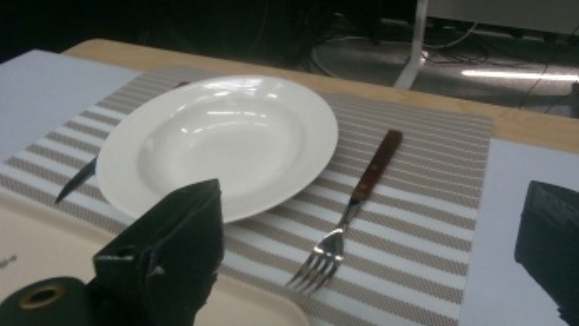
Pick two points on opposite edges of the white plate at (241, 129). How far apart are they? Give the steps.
True span ≈ 20.6 cm
Edge pixels: (102, 149), (332, 149)
Span in the image = 332 − 102 = 230 px
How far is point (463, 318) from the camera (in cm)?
23.9
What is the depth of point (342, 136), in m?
0.382
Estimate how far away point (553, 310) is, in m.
0.241
